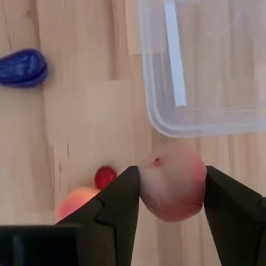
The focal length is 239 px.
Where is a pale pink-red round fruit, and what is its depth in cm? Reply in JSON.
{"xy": [172, 182], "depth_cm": 9.9}
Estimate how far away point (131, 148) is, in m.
0.266
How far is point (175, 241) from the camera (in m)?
0.273
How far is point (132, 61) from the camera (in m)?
0.262
